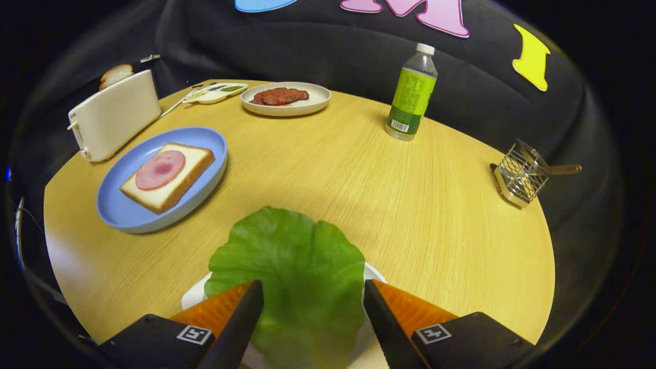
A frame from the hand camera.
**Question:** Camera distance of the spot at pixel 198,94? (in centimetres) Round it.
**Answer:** Roughly 46 cm from the viewpoint.

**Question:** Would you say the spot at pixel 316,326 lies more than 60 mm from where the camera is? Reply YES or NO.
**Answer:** YES

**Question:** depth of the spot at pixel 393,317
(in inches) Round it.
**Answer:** It's 3 in away.

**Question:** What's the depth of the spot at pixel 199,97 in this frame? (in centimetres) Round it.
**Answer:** The spot at pixel 199,97 sits about 44 cm away.

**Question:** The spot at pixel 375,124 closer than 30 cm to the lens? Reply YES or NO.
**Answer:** NO

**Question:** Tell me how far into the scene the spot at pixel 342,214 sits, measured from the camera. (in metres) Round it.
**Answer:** Somewhere near 0.22 m.

